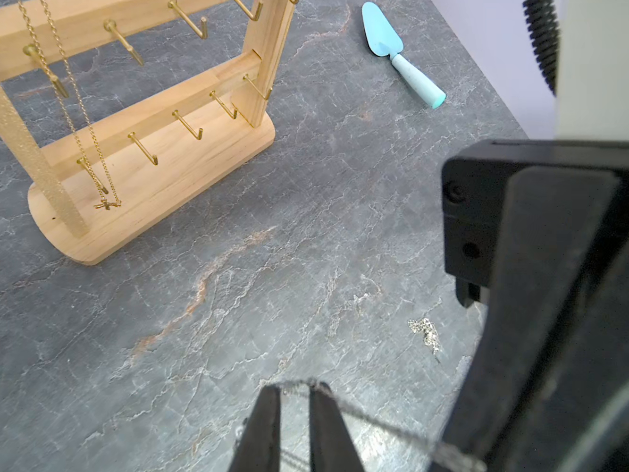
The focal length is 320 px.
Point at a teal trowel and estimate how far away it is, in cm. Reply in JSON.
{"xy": [384, 40], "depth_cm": 52.0}
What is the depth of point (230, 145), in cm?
35.7
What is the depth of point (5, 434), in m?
0.23
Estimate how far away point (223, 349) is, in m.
0.29
